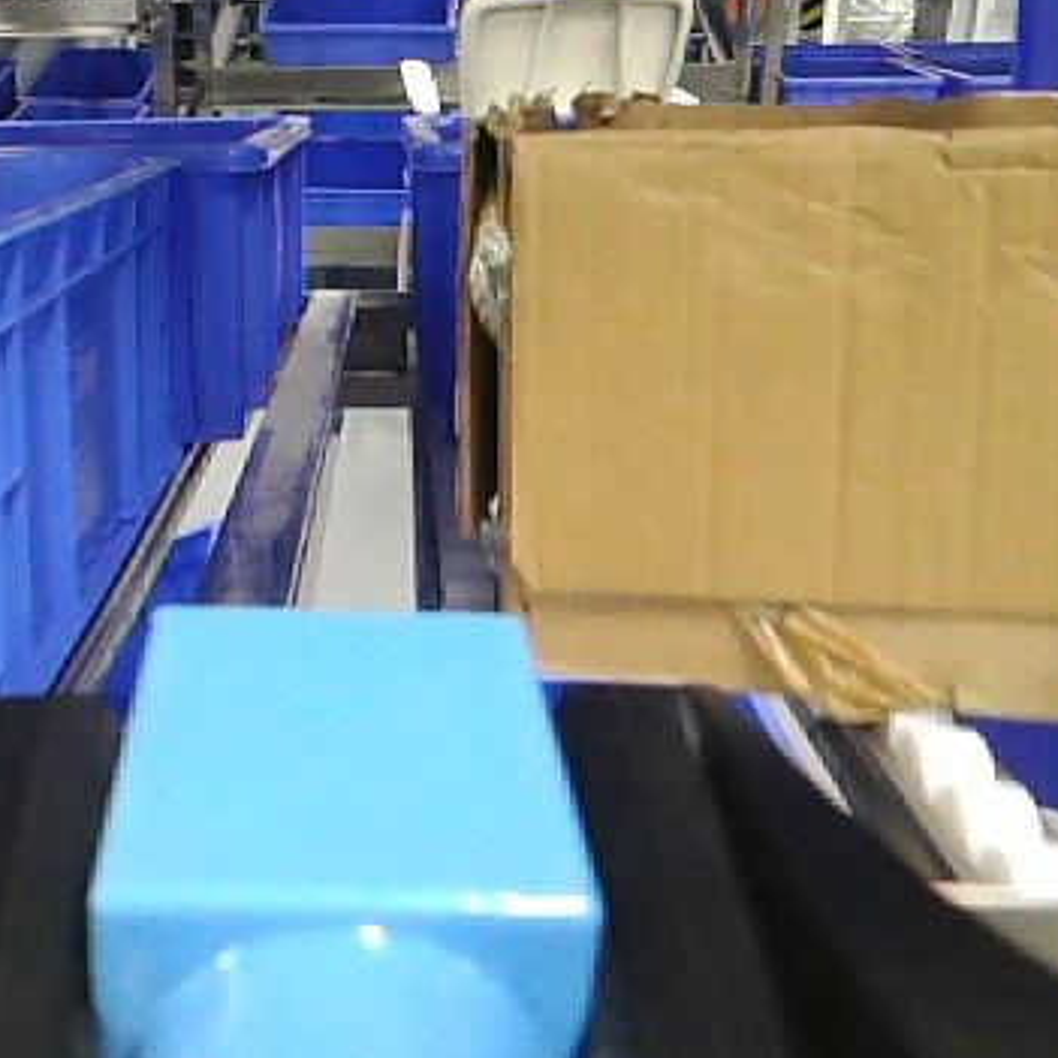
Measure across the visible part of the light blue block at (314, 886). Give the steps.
True span ≈ 3.0 cm
Endpoints: (91, 886), (598, 886)
Span in pixels = 598 - 91 = 507 px
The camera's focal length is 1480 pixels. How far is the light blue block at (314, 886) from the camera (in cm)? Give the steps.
Distance = focal length · true span / span in pixels = 1480 · 3.0 / 507 = 8.8 cm
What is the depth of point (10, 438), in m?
0.457
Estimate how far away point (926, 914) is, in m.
0.084
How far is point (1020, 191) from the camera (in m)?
0.460
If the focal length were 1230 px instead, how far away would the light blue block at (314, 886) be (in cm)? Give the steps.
Distance = focal length · true span / span in pixels = 1230 · 3.0 / 507 = 7.3 cm
